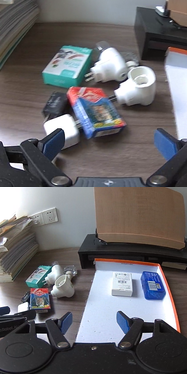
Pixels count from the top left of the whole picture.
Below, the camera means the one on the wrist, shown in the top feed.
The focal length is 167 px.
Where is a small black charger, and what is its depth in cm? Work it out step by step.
Position in the image: (55, 103)
Endpoints: (42, 109), (68, 100)
Span in pixels = √((68 − 42)² + (109 − 100)²) = 28 px
True span ≈ 4.5 cm
Distance from the camera = focal length × true span ÷ span in pixels = 167 × 4.5 ÷ 28 = 26.8 cm
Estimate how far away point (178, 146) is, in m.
0.099
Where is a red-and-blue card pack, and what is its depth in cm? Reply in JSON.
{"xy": [95, 110], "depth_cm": 24.7}
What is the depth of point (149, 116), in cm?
28.3
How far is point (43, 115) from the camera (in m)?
0.268
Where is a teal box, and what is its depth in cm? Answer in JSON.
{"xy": [66, 67], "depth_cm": 30.9}
